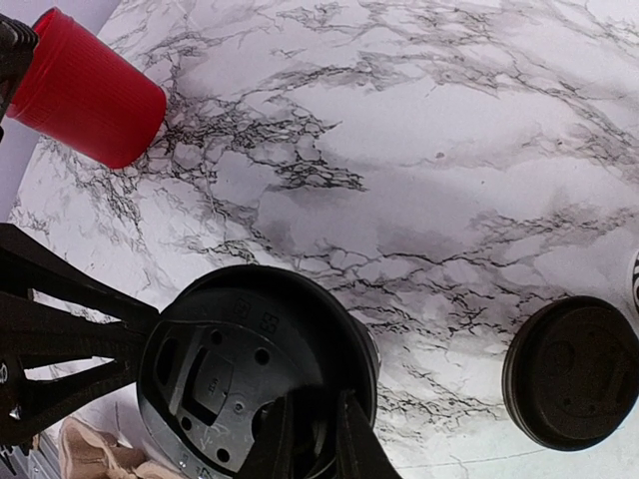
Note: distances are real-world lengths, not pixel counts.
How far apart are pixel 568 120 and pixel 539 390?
0.593 ft

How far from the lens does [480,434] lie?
0.166m

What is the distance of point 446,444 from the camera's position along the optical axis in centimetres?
17.1

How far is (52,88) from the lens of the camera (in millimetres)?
204

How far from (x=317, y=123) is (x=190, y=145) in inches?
4.76

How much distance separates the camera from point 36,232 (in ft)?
1.219

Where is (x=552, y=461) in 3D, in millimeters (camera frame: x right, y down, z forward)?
(149, 138, 144)

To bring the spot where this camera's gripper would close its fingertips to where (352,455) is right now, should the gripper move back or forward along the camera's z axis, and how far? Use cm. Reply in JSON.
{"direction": "back", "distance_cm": 2.9}

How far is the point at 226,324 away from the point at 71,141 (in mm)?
279

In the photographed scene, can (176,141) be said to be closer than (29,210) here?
Yes

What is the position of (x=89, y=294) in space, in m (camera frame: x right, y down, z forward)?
(-0.086, 0.023, 0.113)

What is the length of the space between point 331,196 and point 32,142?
1.806 feet

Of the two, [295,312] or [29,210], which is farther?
[29,210]

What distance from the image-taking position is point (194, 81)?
315 millimetres

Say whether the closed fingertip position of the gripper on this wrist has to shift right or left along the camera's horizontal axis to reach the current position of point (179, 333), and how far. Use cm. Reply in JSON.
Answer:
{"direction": "left", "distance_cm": 4.6}

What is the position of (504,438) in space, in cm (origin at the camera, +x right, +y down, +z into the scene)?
(11.6, 12.1, 16.0)

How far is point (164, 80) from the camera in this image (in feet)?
1.098

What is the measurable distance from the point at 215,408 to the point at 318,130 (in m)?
0.206

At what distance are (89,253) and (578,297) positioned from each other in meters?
0.418

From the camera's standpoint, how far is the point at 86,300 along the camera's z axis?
114mm

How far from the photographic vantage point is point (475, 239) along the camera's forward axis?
0.195m

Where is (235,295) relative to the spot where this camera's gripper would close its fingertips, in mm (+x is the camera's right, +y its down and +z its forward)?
(-25, -34, 10)

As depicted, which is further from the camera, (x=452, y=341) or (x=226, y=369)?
(x=452, y=341)

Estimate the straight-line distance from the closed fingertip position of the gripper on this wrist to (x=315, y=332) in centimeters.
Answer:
2.4

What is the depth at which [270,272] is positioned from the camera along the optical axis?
4.63 inches

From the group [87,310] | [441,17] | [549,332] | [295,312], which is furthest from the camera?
[87,310]

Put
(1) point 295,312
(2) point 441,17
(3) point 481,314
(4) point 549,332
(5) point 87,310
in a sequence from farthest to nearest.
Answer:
(5) point 87,310
(2) point 441,17
(3) point 481,314
(4) point 549,332
(1) point 295,312
